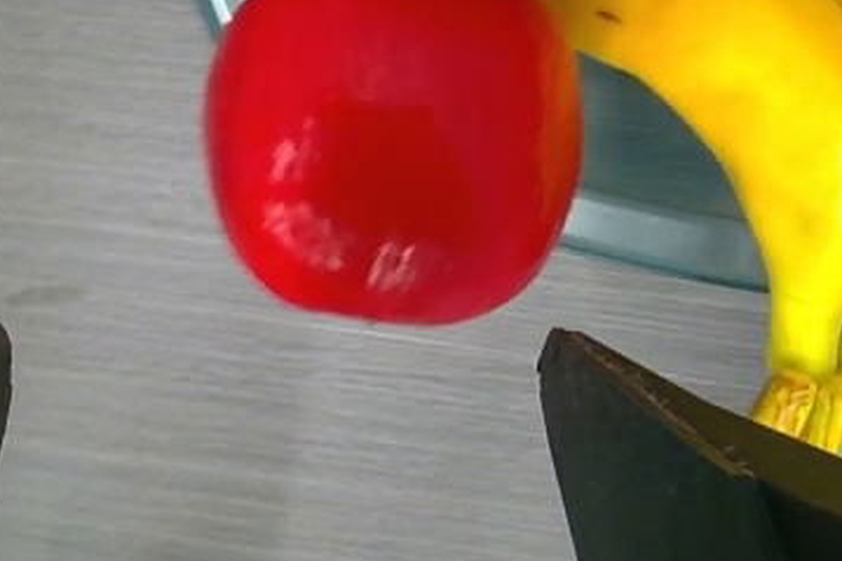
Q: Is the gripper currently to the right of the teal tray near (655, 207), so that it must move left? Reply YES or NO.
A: NO
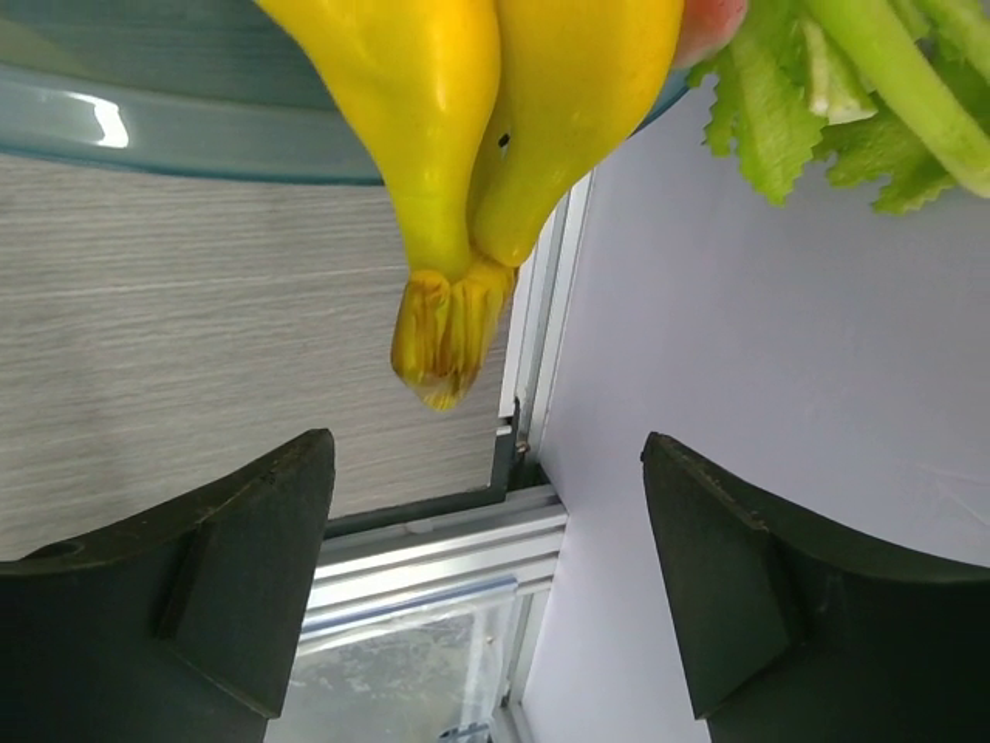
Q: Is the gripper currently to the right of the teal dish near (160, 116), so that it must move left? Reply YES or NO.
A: YES
